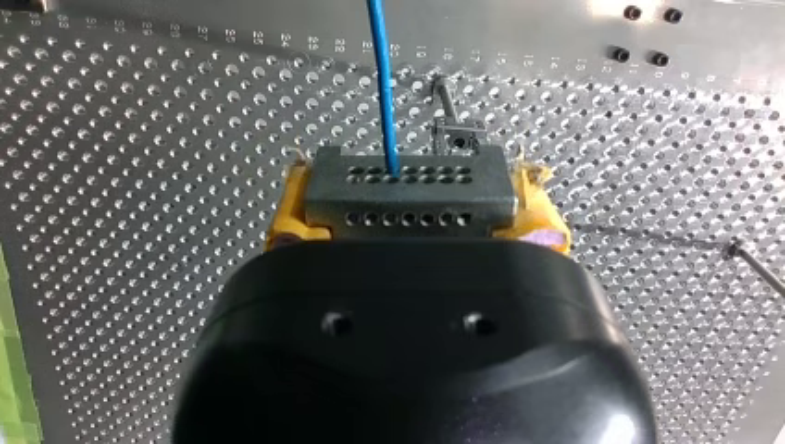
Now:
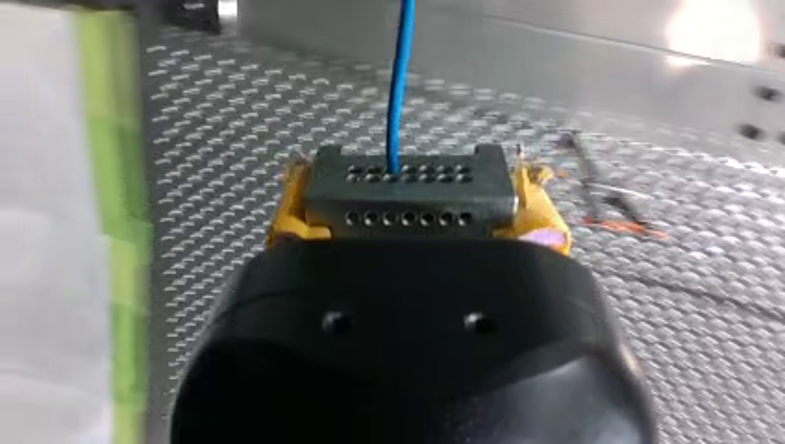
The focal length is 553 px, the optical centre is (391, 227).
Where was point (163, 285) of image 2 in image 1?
[33, 300]
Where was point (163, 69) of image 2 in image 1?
out of view
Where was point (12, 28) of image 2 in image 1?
out of view
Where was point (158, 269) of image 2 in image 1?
[22, 283]
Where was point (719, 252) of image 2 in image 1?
[602, 183]
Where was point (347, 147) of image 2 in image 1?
[199, 121]
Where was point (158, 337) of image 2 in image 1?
[41, 357]
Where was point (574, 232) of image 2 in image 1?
hidden
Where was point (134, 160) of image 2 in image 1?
out of view
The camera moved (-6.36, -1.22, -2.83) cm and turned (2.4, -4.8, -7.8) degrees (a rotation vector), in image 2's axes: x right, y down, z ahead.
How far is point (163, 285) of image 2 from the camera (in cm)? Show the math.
In image 1: (33, 300)
Lens distortion: small
With the camera's turn undone = (33, 300) rotated by (-2.4, 4.8, 7.8) degrees = (86, 275)
Parallax in x = 86 - 163 = -77 px
Pixels from centre = 86 - 391 = -305 px
Depth = (focal length · move right - pixels from centre · move ahead) / parallax = (553 · (-6.36) - (-305) · (-2.83)) / (-77) = (-3517.08 - 863.15) / (-77) = -4380.23 / (-77) = 56.9 cm
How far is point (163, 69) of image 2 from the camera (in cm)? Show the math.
In image 1: out of view, so can't triangulate
Estimated depth ≈ 47.1 cm
